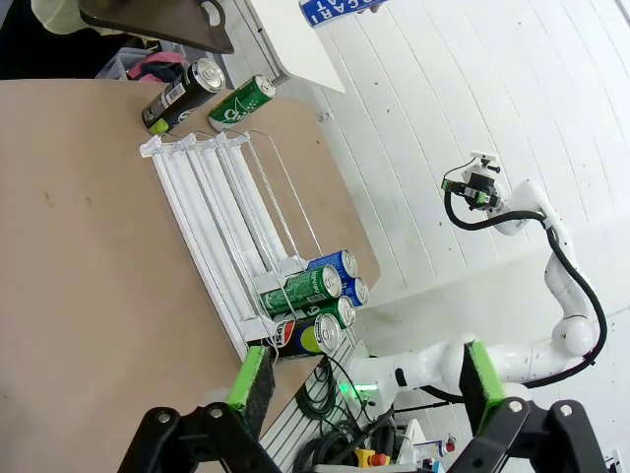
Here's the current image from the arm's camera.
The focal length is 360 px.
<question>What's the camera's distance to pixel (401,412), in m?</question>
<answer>2.18 m</answer>
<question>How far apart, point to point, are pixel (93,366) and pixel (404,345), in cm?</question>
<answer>209 cm</answer>
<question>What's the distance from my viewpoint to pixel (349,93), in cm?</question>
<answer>190 cm</answer>
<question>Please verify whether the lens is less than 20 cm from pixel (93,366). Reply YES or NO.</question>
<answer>NO</answer>
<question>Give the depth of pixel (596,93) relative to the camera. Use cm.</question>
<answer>133 cm</answer>
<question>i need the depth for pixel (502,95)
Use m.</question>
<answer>1.56 m</answer>
